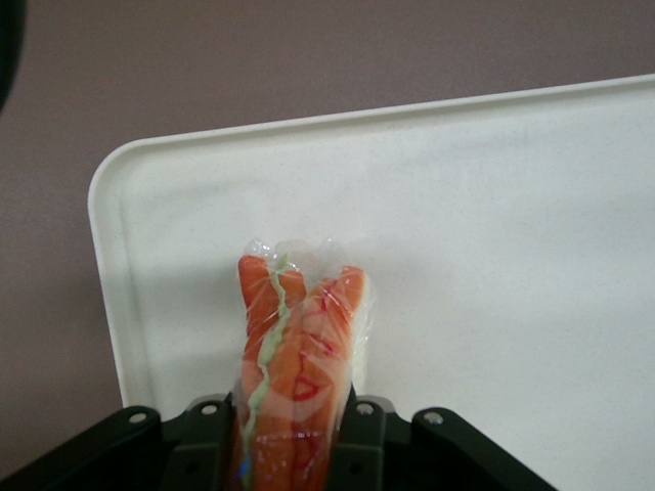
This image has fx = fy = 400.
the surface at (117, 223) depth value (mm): 214
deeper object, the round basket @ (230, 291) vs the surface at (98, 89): Can't see any round basket.
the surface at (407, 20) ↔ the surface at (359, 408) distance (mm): 194
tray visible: Yep.
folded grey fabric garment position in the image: Folded grey fabric garment not found.
